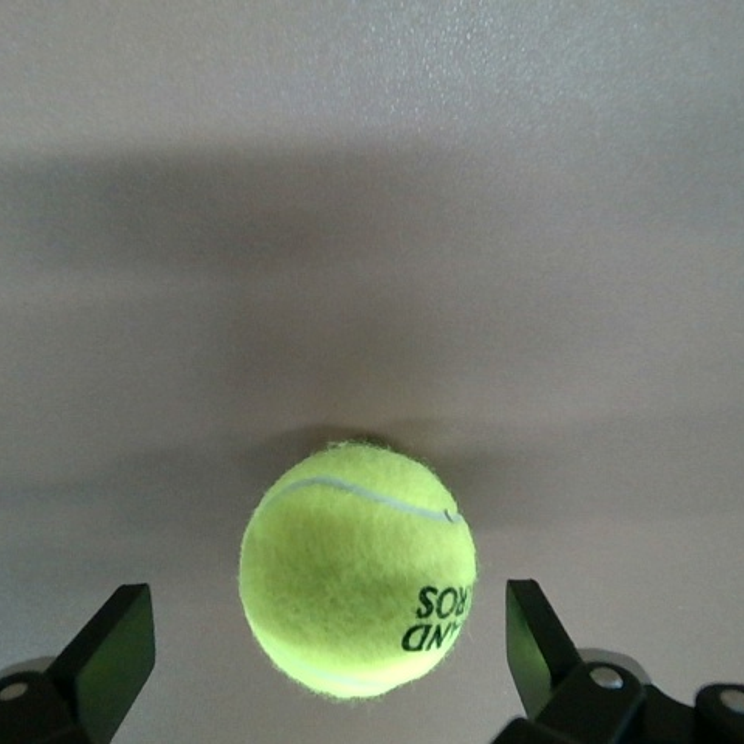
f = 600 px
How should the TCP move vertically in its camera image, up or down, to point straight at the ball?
up

